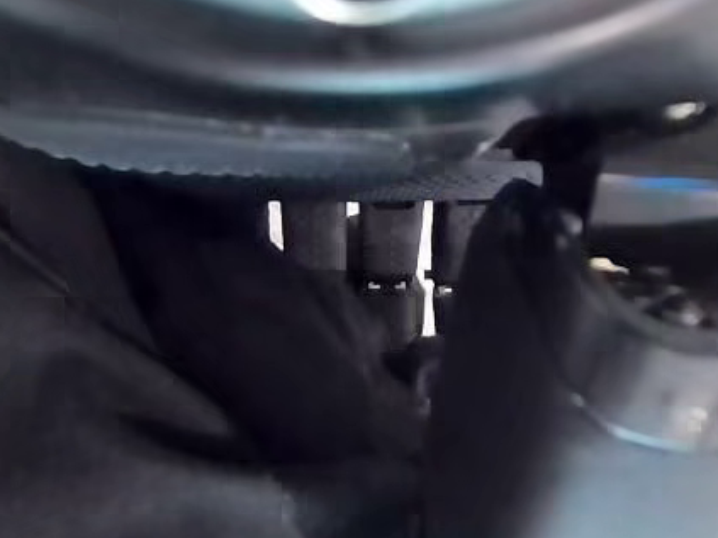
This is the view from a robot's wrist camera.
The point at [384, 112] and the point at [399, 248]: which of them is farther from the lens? The point at [399, 248] is more distant.
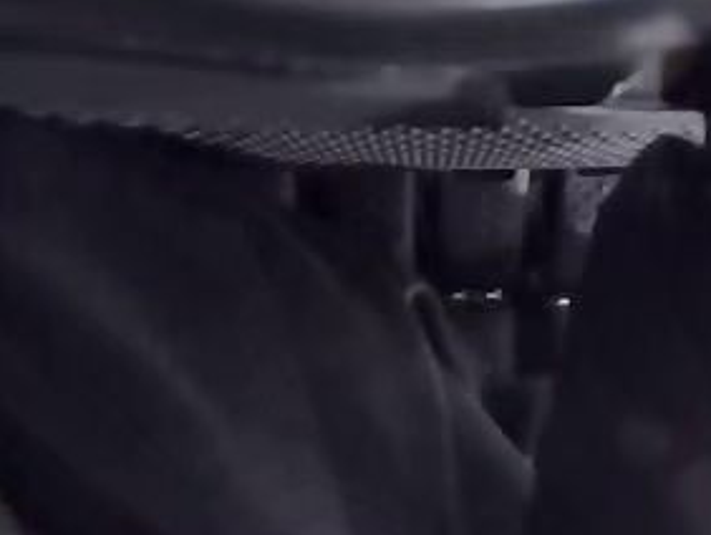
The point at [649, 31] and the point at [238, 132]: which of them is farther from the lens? The point at [238, 132] is more distant.
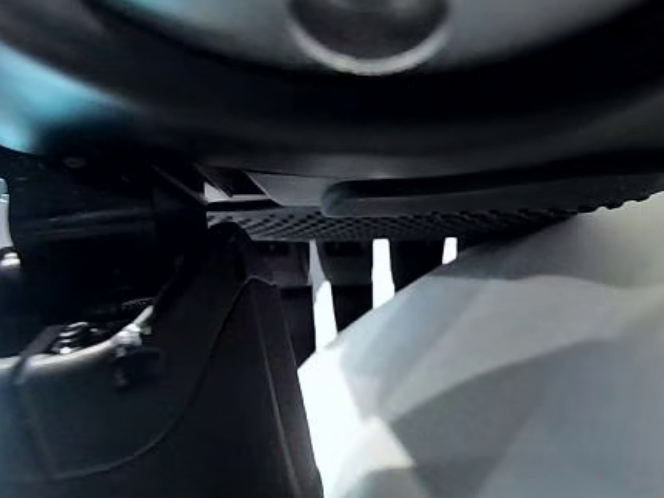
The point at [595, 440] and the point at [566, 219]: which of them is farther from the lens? The point at [566, 219] is more distant.
